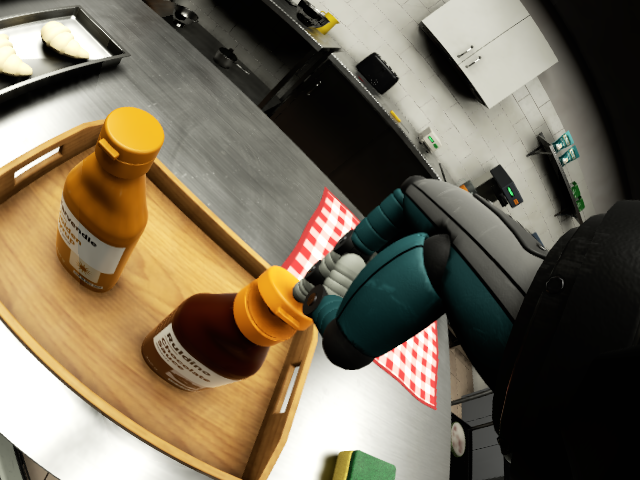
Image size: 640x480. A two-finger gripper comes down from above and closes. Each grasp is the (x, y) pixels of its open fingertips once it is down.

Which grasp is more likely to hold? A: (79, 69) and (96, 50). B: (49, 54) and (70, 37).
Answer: B

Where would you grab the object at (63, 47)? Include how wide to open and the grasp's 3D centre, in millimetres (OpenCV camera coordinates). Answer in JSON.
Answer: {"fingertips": [[43, 54], [78, 39]], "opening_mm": 82, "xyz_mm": [-391, -294, 281]}

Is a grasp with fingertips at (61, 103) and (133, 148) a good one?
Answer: No

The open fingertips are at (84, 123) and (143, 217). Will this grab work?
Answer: Yes

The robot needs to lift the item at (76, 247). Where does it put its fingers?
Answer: [[88, 131], [165, 181]]

